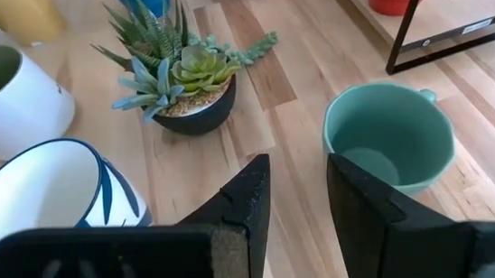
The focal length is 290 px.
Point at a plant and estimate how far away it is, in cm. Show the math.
Location: (156, 96)
Edges: (122, 76), (175, 97)
Size in pixels = √((175 − 122)² + (97 − 76)²) = 57 px
True size ≈ 4.9 cm
Distance from the camera = focal length × true size ÷ size in pixels = 290 × 4.9 ÷ 57 = 24.9 cm
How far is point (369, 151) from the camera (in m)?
0.290
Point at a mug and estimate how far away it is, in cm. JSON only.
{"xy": [387, 129], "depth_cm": 25.9}
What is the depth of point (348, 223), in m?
0.083
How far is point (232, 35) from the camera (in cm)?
42.1
